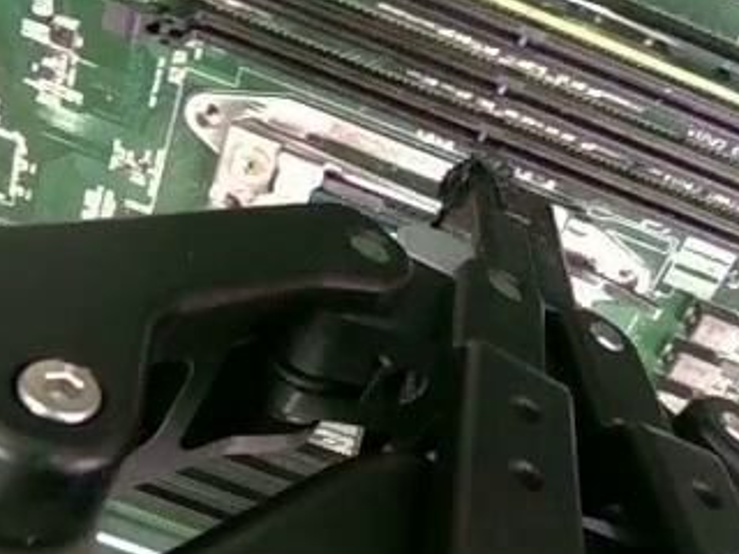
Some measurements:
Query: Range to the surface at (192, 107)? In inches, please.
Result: Roughly 7.6 in from the viewpoint.
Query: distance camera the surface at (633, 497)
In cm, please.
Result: About 9.5 cm from the camera.
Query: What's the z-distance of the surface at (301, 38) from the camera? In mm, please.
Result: I'd say 183 mm.
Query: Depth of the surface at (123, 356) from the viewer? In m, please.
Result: Looks like 0.081 m.
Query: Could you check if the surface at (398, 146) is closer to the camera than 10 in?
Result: yes
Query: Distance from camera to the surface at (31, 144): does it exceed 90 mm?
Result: yes
